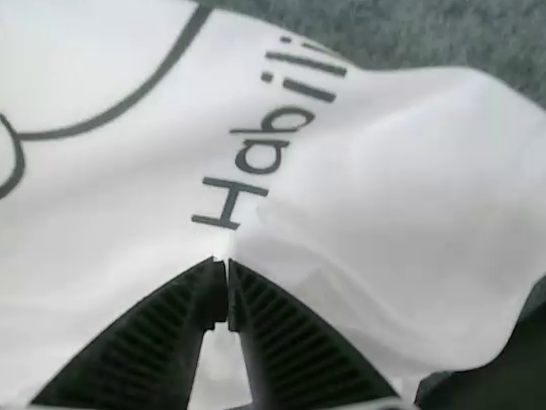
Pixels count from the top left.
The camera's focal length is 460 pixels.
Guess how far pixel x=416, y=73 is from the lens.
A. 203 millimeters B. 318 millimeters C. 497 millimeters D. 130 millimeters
D
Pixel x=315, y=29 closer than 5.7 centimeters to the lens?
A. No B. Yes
A
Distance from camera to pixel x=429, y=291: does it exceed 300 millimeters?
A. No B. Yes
A
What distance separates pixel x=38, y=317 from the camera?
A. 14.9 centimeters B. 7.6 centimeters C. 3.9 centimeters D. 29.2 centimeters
A
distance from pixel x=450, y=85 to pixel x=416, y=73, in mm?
10 millimeters
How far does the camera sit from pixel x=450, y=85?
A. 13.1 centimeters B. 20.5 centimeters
A
